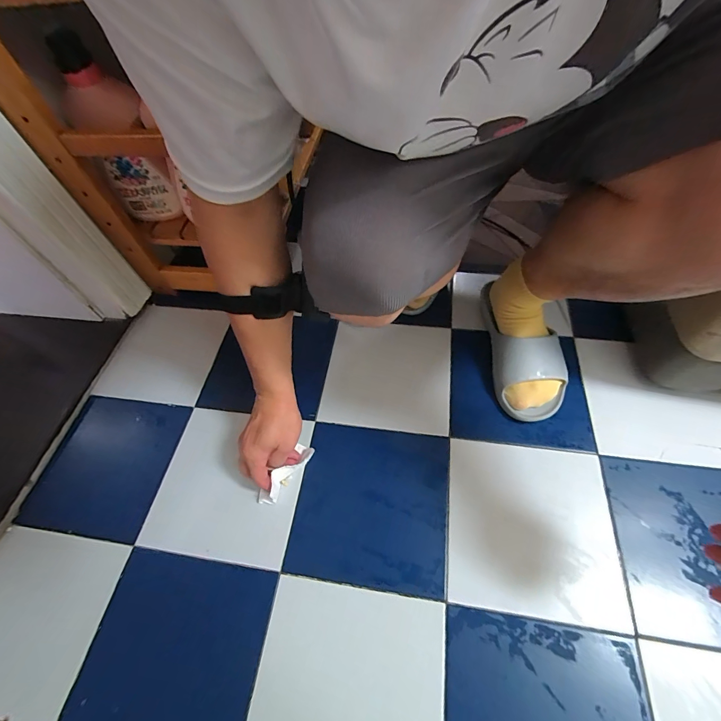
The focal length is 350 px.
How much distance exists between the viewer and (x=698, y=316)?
1.414ft

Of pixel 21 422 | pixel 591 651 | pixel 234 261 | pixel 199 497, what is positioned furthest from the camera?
pixel 21 422

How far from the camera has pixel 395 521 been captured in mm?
460

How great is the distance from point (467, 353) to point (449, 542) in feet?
0.944

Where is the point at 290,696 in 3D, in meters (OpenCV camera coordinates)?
(-0.075, 0.360, 0.380)

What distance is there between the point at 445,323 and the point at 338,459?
1.003 ft

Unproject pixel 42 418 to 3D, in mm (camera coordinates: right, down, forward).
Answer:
(-697, 126, 775)

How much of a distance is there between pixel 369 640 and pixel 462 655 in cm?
10.3

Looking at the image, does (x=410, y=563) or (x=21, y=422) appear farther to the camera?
(x=21, y=422)

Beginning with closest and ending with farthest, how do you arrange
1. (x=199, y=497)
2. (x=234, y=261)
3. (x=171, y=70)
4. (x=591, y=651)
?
(x=171, y=70) < (x=234, y=261) < (x=591, y=651) < (x=199, y=497)

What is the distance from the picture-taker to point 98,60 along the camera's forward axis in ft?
1.498

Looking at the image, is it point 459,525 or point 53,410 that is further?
point 53,410

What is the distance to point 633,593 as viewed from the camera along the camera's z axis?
40.5cm

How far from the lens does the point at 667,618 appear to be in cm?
39.2

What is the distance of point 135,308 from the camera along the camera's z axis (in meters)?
0.670

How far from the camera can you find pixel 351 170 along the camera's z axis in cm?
26.3

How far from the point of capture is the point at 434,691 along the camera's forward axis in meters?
0.372

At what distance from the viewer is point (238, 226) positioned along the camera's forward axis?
32.9 centimetres

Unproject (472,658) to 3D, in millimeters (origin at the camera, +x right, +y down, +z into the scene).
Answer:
(121, 321, 382)

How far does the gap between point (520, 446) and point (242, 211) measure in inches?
18.27

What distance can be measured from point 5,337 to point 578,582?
1.063m

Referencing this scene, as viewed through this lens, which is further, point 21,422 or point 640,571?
point 21,422

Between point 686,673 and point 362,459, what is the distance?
40.7 centimetres
